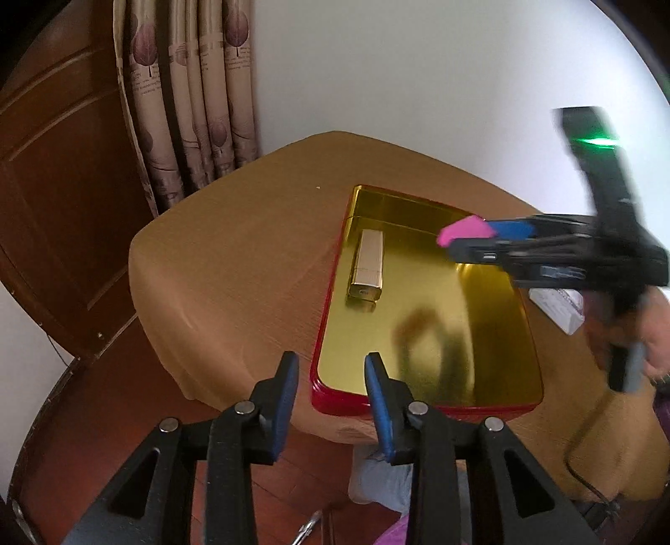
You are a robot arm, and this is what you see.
ok so the gold tin tray seen at x=494, y=369 and the curtain seen at x=189, y=105, which one is further away from the camera in this shot

the curtain

Tell me the distance between the point at x=405, y=444 and the gold rectangular case seen at x=369, y=264. Round it. Say it as you would aloud.

twenty-one centimetres

So which is further, the point at x=405, y=444 or the gold rectangular case seen at x=369, y=264?

the gold rectangular case seen at x=369, y=264

